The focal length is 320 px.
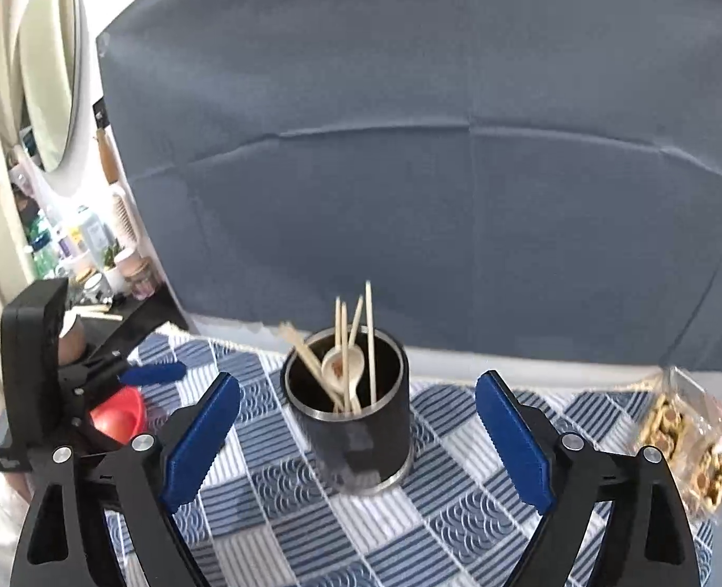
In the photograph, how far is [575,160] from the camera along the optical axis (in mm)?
242

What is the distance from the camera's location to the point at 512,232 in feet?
1.025

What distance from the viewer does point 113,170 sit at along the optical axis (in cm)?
44.9

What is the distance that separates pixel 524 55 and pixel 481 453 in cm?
41.7

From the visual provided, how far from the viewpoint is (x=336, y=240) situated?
1.296ft

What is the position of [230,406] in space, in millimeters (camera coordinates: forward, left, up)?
(103, 46, -40)

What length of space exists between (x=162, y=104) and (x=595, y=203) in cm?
56.9

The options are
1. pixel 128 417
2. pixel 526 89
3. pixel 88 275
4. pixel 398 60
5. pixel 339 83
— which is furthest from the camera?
pixel 88 275

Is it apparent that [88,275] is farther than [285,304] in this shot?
Yes

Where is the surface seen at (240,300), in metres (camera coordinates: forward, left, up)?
(0.538, 0.210, -0.013)

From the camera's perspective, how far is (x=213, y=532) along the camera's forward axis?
267mm

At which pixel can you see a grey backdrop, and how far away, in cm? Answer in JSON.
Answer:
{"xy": [433, 176], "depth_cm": 30.7}

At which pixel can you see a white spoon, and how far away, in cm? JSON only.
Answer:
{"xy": [339, 367], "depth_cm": 28.7}

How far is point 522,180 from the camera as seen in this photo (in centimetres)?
27.6

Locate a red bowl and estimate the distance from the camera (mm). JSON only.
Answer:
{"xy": [118, 415], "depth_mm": 327}

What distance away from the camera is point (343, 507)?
0.968 ft

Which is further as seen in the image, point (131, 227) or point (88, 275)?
point (88, 275)

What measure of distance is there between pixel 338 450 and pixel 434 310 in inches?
9.03

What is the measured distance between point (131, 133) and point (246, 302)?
1.222ft

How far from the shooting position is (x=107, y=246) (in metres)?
0.561
